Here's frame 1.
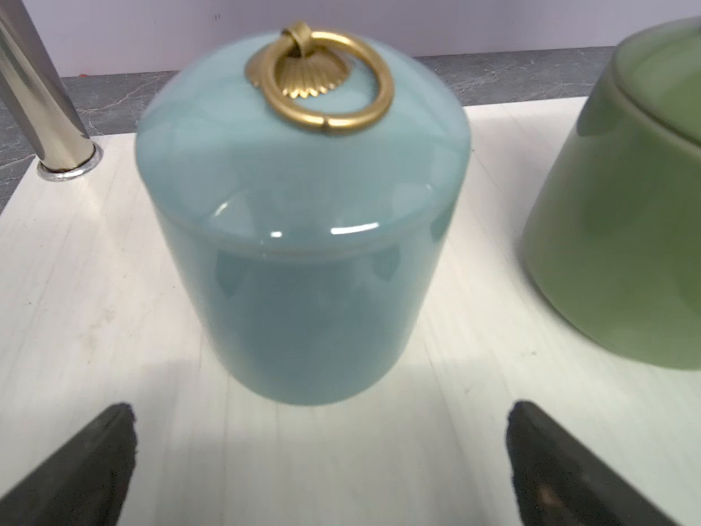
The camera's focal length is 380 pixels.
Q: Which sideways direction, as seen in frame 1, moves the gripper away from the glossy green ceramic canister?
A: Left
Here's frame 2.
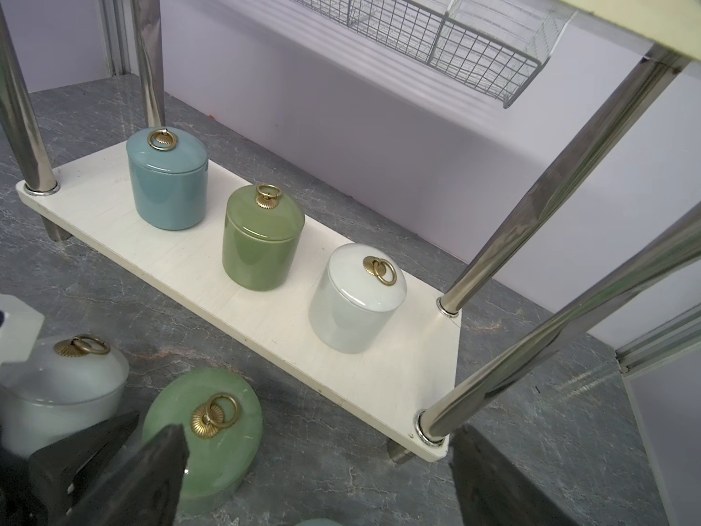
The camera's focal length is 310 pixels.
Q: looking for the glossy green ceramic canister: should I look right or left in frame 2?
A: Left
